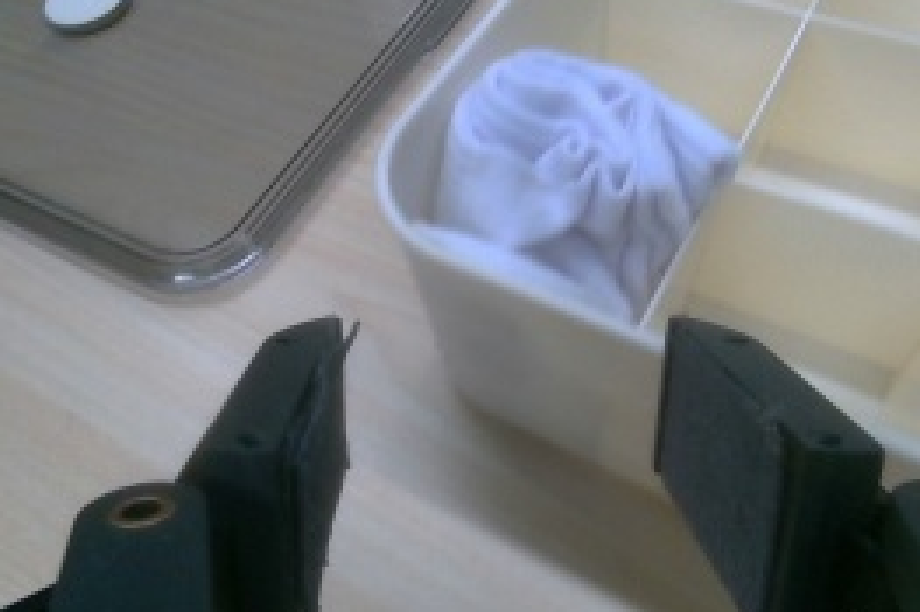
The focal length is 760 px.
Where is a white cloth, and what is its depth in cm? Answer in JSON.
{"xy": [575, 173], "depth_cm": 15.7}
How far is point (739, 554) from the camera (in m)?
0.079
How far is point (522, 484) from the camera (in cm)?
19.5
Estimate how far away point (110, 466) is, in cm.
21.0
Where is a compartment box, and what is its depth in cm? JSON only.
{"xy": [487, 340], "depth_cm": 16.8}
